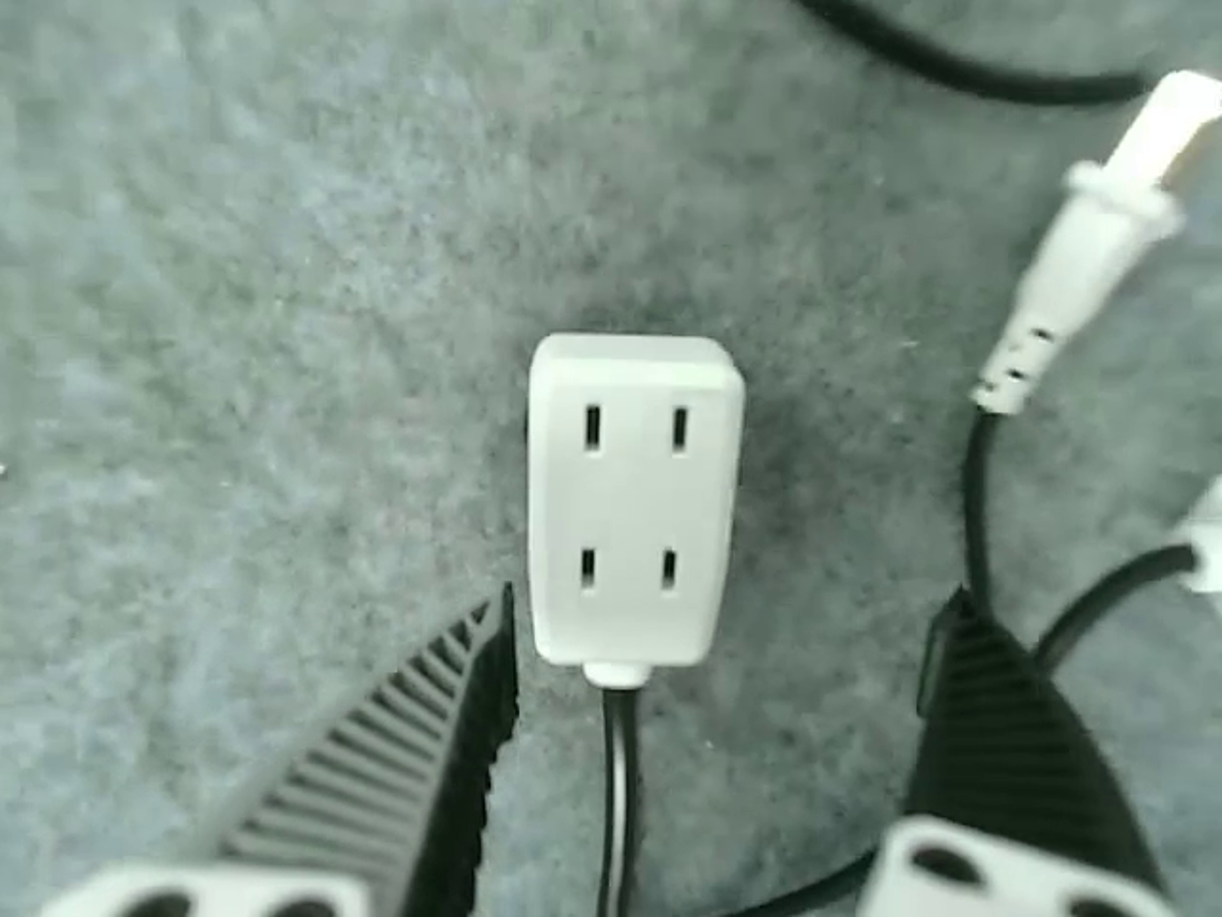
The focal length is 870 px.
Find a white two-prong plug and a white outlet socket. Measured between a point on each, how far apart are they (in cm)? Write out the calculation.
White two-prong plug: at (1077, 249), depth ≈ 12.1 cm
White outlet socket: at (636, 503), depth ≈ 10.8 cm
Offset in the image plane ≈ 7.1 cm
Depth offset = 12.1 − 10.8 = 1.3 cm
Distance = √(offset in the image plane² + depth offset²) = √(7.1² + 1.3²) = 7.2 cm
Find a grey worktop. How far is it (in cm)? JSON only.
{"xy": [228, 287], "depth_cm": 12.4}
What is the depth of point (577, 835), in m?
0.146
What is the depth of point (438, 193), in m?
0.122
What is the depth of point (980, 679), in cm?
9.9
